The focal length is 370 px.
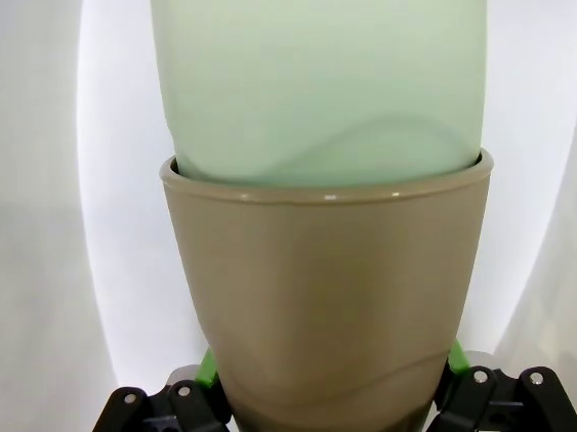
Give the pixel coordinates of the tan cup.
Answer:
[329, 312]

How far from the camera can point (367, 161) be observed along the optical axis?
0.204 ft

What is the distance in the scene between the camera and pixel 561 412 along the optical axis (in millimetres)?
66

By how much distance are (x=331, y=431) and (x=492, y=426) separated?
0.047 m

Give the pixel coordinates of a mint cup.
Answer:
(319, 66)

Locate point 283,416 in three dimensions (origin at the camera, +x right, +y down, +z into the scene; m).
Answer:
(-0.001, 0.051, 0.086)

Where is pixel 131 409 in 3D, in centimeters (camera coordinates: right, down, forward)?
(-4.2, 5.1, 8.3)

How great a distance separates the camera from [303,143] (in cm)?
6.1

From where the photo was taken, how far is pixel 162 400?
3.65 inches

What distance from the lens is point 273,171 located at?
6.4 centimetres

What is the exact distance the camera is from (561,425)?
6.2 centimetres

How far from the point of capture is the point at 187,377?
0.340 ft

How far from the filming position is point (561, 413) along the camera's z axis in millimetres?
66
